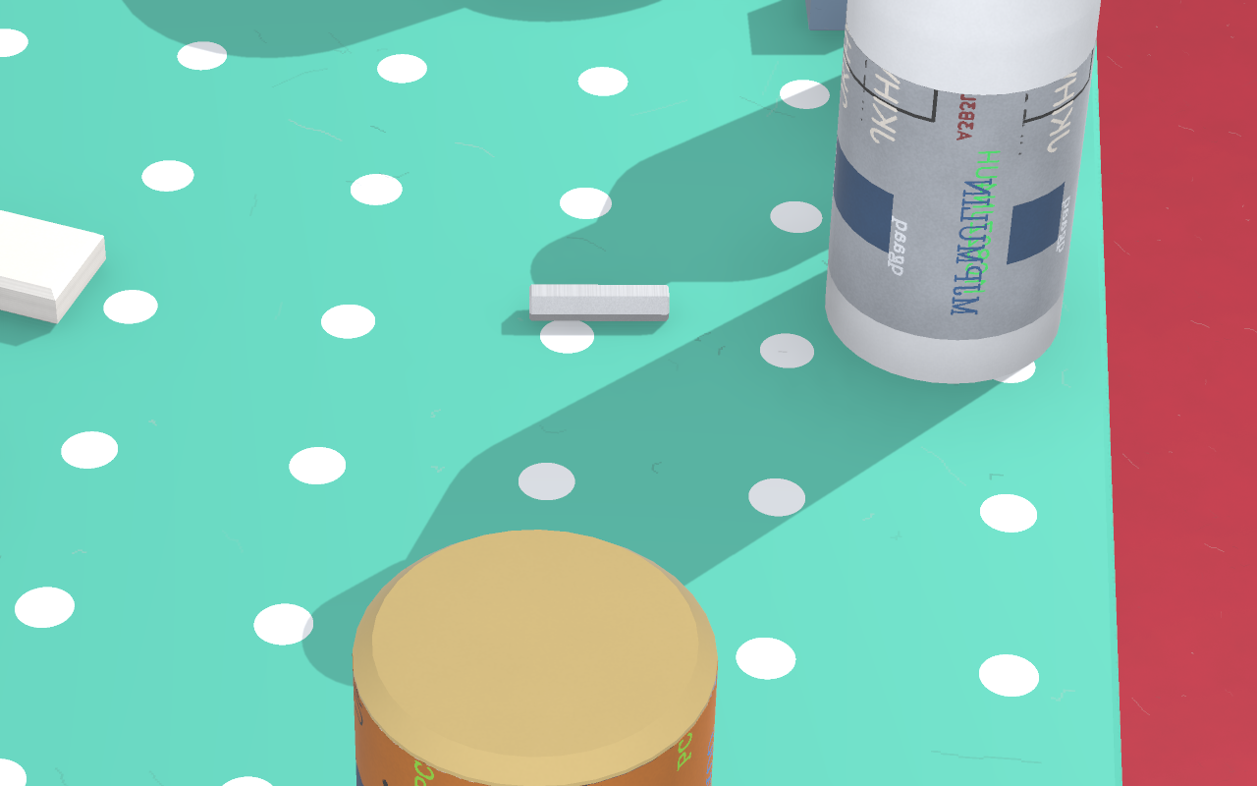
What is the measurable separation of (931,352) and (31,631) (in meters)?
0.247

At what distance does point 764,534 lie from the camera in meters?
0.941

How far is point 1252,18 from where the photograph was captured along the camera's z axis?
2.749 meters

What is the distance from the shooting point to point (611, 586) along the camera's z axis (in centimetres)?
76.4

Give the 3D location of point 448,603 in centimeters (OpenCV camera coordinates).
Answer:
(-3.7, 4.3, 75.9)

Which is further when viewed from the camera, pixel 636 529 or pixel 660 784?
pixel 636 529

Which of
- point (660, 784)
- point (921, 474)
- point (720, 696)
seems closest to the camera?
point (660, 784)

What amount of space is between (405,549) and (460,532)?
0.015 metres

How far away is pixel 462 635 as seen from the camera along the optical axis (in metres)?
0.752

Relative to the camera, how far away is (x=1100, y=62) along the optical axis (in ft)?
8.861

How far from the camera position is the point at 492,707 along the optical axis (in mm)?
736

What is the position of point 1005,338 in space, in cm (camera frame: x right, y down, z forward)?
(9.9, -1.4, 98.2)

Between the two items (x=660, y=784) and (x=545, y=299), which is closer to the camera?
(x=660, y=784)

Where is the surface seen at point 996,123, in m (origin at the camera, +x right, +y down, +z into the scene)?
(0.092, -0.068, 0.934)

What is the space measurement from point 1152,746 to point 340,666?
52.44 inches

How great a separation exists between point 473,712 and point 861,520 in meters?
0.231

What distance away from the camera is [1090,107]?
1.086m

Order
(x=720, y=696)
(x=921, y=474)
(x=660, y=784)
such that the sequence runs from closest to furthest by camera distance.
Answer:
(x=660, y=784) → (x=720, y=696) → (x=921, y=474)

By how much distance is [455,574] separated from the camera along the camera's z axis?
0.766m

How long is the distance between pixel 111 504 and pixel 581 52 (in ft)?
0.770

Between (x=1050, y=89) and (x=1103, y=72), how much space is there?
178.1cm

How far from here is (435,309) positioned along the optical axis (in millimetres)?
1007

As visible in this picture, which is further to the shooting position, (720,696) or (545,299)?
(545,299)
